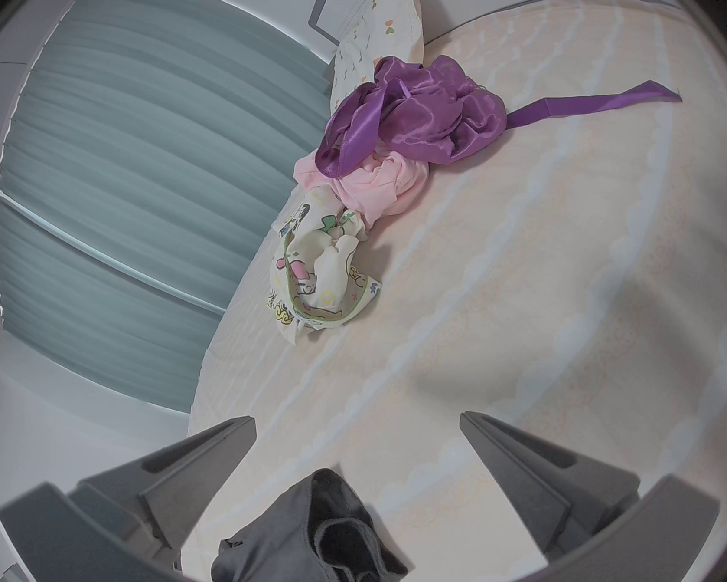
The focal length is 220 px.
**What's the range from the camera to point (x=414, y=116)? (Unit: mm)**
Roughly 175 mm.

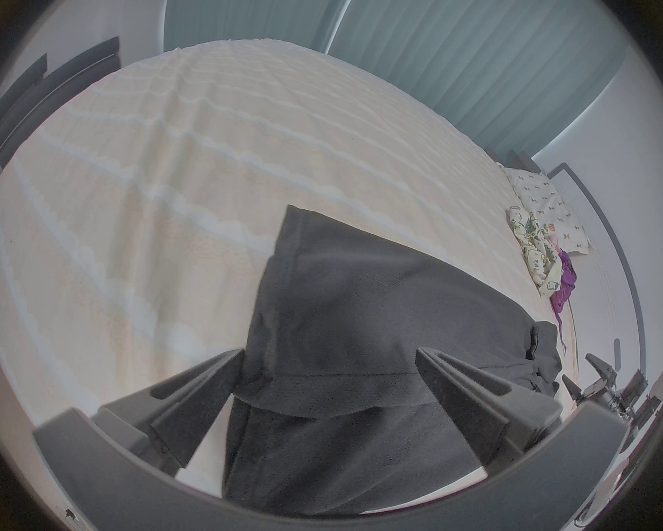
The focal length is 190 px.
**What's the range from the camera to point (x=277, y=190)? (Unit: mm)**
Roughly 146 mm.

